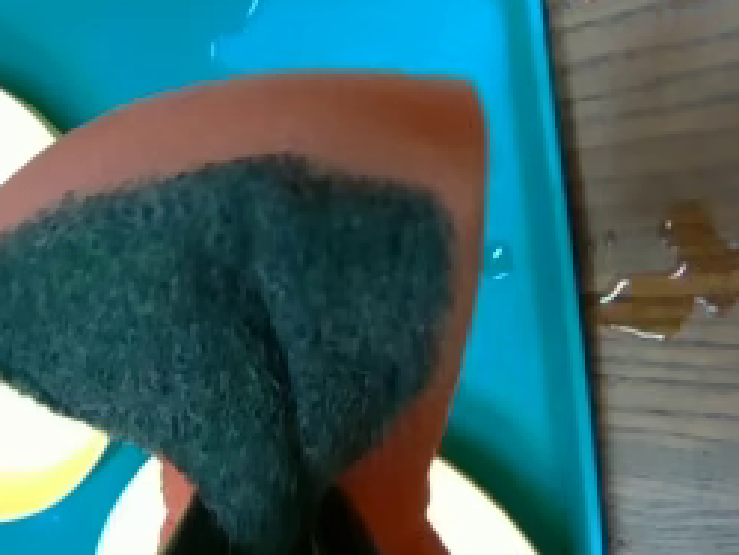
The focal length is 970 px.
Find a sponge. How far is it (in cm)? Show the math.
Position in the image: (206, 307)
Opposite edges: (89, 196), (396, 415)
Size in pixels = sqrt((396 - 89)**2 + (415 - 196)**2) = 377 px
Real size ~ 3.6 cm
Distance from the camera = focal length * real size / size in pixels = 970 * 3.6 / 377 = 9.3 cm
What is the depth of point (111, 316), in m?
0.09
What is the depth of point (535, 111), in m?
0.29
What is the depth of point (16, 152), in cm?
36.9
